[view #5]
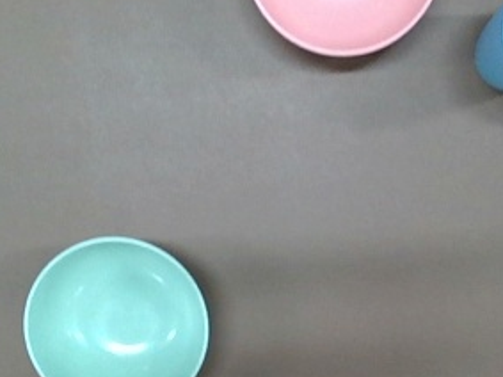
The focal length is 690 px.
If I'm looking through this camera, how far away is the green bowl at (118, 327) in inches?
About 21.4 in from the camera.

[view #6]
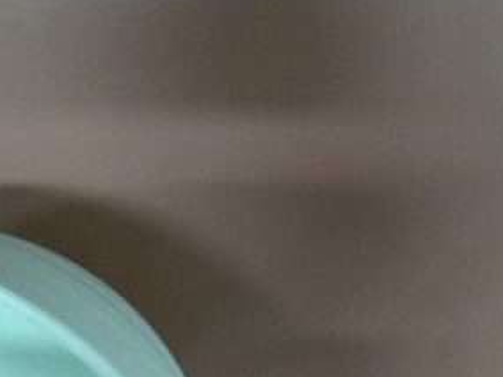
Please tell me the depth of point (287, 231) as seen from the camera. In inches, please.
It's about 7.2 in away.

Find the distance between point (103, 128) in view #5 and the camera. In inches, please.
I'd say 21.3 in.

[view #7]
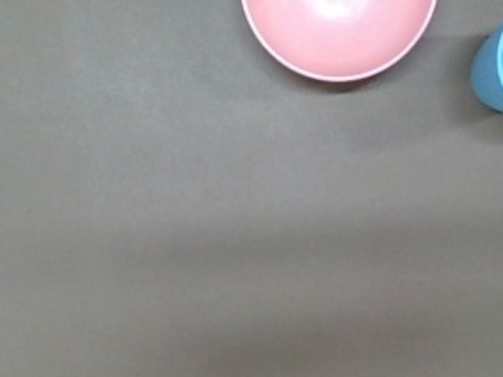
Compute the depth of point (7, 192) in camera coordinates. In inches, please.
The depth is 21.6 in.

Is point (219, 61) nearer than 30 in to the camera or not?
yes

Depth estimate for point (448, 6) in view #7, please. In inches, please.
Maybe 21.0 in.

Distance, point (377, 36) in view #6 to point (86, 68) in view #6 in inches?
Straight line: 2.8 in.

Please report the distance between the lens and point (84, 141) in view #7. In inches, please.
Close to 21.4 in.

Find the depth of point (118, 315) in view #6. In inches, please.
5.9 in, roughly.

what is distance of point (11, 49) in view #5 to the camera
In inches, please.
21.3 in or so.

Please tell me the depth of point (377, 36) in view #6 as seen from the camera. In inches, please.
Estimated at 6.6 in.

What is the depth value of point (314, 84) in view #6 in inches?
Depth: 6.7 in.

